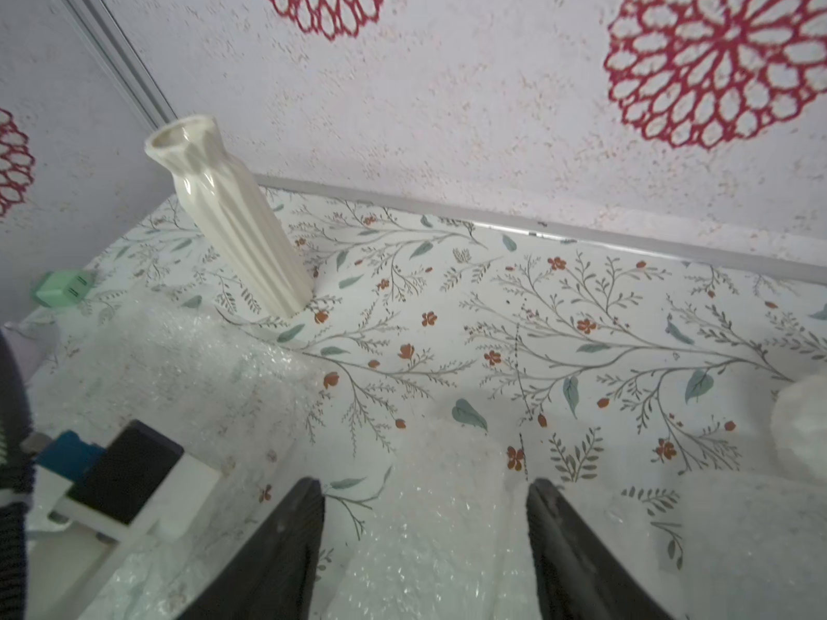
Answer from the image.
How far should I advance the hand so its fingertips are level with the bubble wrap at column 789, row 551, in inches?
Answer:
1.6 inches
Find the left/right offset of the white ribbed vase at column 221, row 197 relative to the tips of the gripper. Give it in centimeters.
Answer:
left: 16.1 centimeters
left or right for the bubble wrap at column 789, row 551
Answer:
right
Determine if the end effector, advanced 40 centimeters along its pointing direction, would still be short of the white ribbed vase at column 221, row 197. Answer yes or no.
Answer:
no
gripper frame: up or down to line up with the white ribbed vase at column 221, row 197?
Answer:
up
